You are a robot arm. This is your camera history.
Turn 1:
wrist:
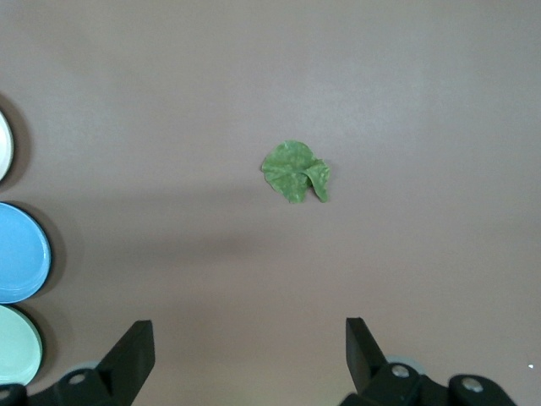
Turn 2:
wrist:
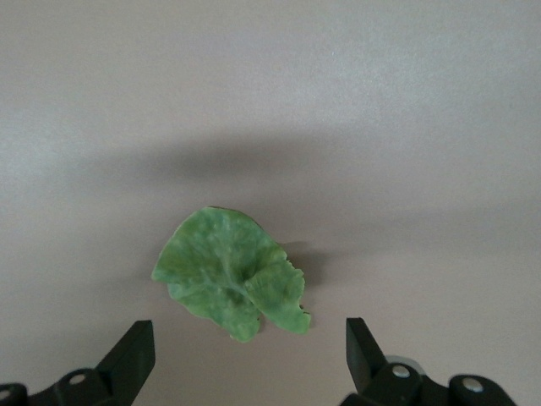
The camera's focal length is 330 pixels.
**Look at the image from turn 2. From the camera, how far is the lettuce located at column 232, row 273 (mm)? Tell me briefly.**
The camera sees the lettuce located at column 232, row 273 at a depth of 254 millimetres.

